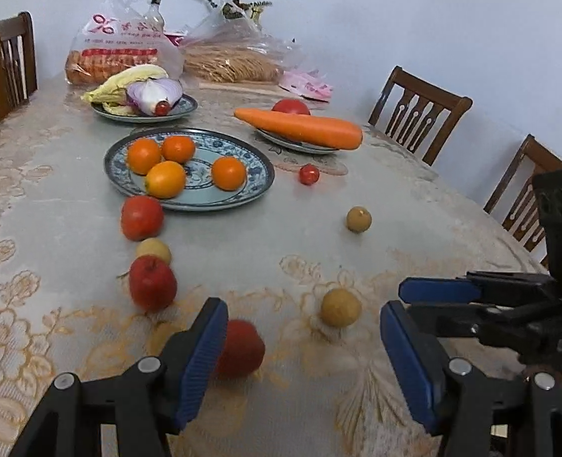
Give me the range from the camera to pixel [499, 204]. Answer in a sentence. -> The estimated depth of pixel [499, 204] from the camera is 98.1 cm.
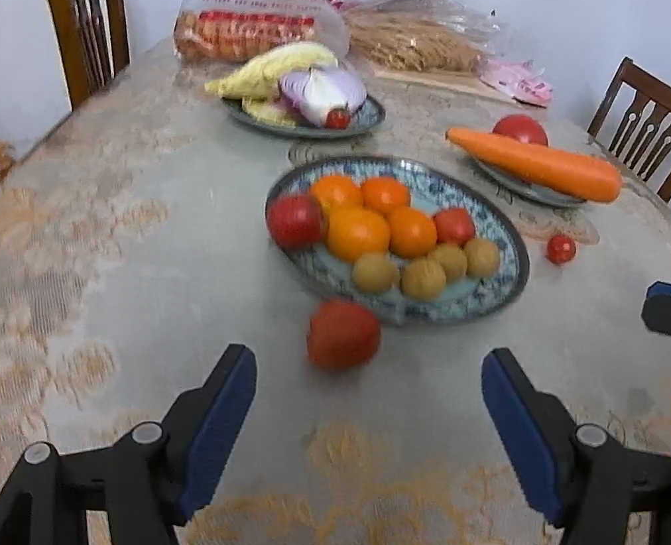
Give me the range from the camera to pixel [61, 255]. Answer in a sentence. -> The estimated depth of pixel [61, 255] from the camera is 21.0 cm.
